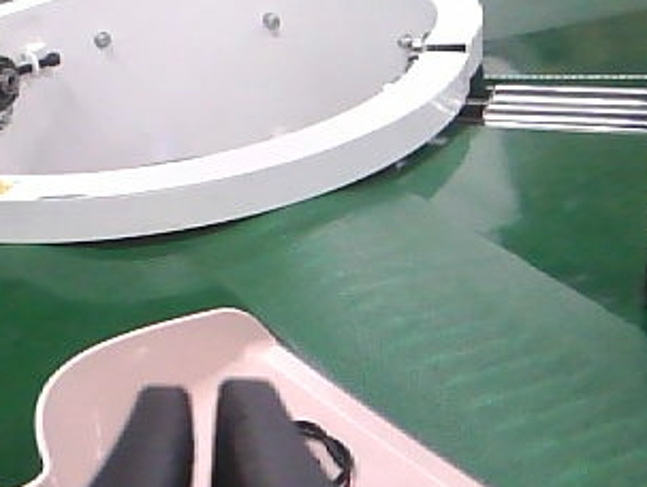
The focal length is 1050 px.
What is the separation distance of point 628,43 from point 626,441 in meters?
0.569

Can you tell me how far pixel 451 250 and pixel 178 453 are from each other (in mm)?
534

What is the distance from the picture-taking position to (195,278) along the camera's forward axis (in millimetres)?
626

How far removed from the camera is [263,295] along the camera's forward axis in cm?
60.3

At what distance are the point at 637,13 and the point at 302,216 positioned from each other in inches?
19.91

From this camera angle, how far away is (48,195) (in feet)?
2.147

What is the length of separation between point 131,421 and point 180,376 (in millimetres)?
398

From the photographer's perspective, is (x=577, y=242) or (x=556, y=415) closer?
(x=556, y=415)

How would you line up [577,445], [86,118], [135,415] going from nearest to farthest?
[135,415], [577,445], [86,118]

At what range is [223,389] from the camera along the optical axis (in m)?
0.125

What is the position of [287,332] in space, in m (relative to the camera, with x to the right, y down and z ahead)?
(-0.020, 0.048, 0.570)

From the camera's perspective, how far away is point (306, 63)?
1.179 m

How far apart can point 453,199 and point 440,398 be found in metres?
0.214

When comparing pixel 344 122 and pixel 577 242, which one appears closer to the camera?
pixel 577 242

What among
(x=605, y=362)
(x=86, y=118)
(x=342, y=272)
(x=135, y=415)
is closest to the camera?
(x=135, y=415)

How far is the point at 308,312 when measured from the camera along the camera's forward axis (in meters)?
0.584

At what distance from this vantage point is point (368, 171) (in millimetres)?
723

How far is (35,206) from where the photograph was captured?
65.5 cm

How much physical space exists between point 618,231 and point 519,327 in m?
0.122

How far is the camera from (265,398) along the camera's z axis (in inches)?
4.83

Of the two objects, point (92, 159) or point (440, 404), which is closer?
point (440, 404)

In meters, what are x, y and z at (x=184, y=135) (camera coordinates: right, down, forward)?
(-0.162, -0.126, 1.219)

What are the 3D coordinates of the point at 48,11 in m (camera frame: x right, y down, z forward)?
(-0.305, -0.258, 1.138)
